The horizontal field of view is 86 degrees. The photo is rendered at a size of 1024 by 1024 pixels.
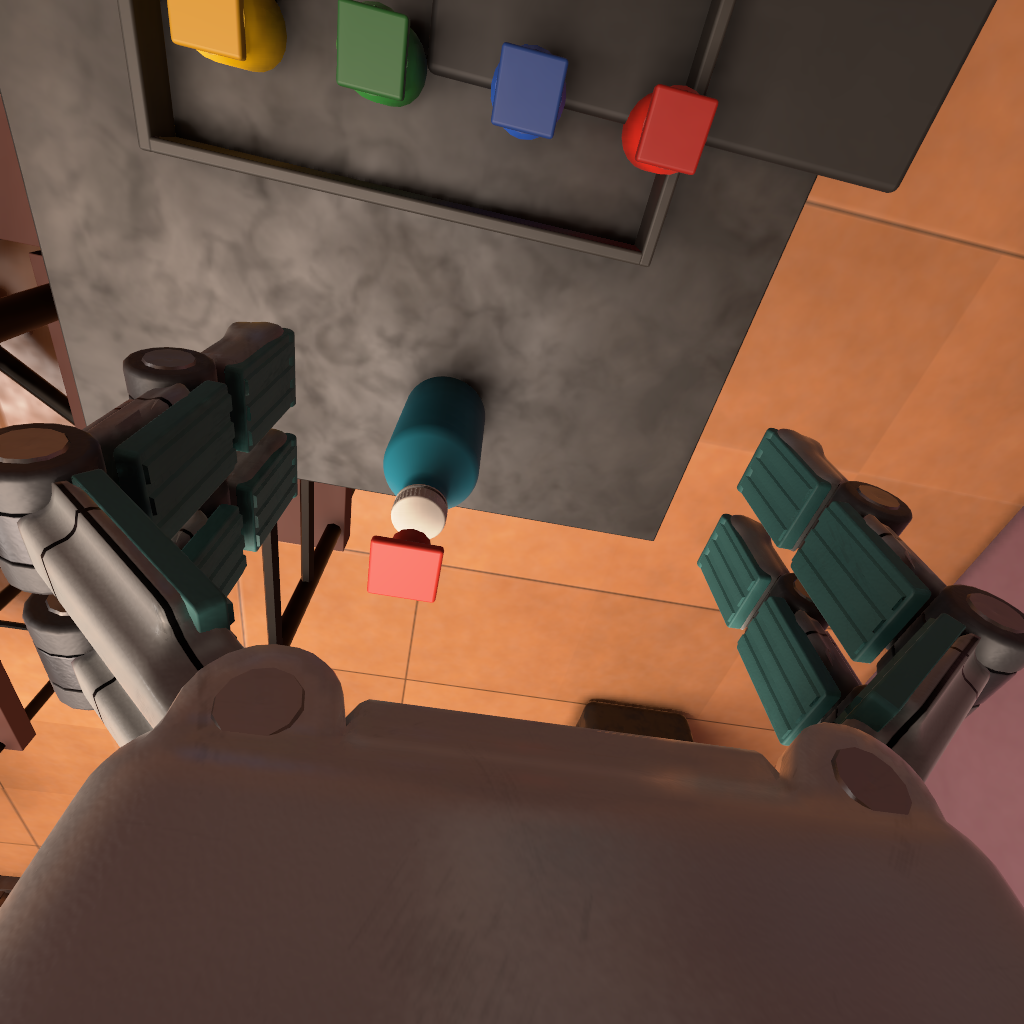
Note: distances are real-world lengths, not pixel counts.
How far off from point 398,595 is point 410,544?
3.3 centimetres

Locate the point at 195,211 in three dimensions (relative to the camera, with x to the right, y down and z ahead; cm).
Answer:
(-20.9, -19.9, 35.9)

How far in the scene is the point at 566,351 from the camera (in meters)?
0.409

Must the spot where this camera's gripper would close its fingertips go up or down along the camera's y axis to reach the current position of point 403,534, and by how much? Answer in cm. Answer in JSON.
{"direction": "down", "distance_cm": 2.6}

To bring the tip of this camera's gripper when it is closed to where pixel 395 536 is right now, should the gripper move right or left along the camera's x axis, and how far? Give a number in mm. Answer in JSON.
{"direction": "left", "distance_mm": 65}

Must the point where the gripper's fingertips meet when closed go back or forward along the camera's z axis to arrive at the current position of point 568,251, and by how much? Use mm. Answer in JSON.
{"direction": "forward", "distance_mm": 222}

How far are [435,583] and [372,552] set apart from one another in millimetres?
36

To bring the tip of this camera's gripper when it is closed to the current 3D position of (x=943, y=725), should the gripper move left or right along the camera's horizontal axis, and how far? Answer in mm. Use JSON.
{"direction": "right", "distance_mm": 55}

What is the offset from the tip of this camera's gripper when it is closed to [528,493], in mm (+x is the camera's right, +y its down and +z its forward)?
(12, -2, 333)

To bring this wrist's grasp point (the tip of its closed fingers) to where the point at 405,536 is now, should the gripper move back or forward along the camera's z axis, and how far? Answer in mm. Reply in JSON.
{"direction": "forward", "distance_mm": 135}

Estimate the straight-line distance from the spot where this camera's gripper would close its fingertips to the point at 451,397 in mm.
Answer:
252

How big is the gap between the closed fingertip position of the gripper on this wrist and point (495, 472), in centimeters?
32.2

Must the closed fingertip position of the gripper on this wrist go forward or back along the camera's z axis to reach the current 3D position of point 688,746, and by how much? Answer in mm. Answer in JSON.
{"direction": "back", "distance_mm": 89}

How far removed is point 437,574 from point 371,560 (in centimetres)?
3.3

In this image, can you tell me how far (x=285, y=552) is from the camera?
161.0 cm

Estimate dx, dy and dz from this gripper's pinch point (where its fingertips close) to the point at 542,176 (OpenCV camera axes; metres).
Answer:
(0.017, -0.200, 0.198)

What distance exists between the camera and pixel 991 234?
3.678 ft

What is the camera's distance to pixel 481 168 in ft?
1.128

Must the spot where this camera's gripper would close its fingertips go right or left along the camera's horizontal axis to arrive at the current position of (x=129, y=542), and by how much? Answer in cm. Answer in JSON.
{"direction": "left", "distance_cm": 4.8}

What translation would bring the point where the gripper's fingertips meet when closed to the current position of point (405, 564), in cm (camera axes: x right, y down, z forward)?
(-5.6, 4.0, 12.3)
